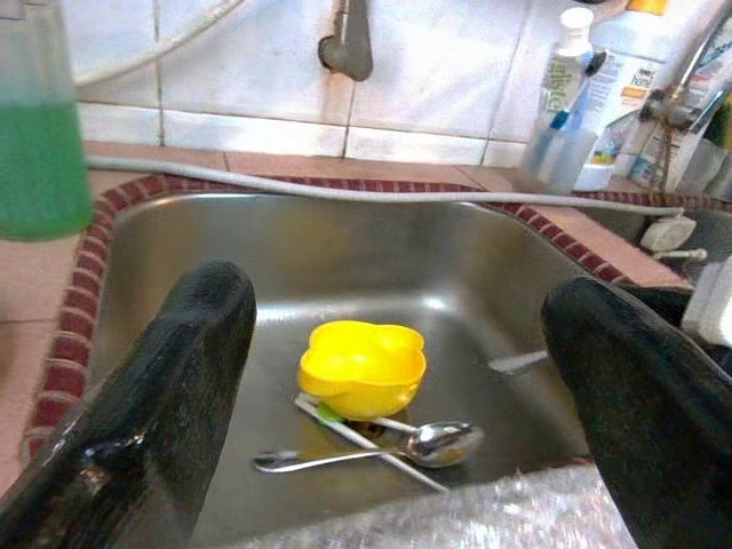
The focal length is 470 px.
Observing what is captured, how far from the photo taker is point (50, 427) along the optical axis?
0.181m

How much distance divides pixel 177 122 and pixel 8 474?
1.143ft

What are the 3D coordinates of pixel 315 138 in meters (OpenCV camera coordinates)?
(-0.059, -0.147, 0.489)

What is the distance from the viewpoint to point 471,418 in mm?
429

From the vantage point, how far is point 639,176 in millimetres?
668

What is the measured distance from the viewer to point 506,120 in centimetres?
56.9

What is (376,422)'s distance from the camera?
39.8cm

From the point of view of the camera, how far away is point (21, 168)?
9.97 inches

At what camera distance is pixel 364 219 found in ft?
1.506

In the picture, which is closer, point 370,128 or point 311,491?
point 311,491

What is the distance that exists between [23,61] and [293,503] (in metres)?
0.318

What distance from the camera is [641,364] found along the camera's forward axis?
7.2cm

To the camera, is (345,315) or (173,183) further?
(345,315)

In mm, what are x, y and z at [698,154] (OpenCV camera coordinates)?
(452, -168, 628)

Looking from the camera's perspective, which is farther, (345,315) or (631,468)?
(345,315)

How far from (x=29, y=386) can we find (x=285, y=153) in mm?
344

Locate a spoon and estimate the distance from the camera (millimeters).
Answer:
[440, 440], 370 millimeters

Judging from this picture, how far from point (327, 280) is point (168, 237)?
16.5 centimetres
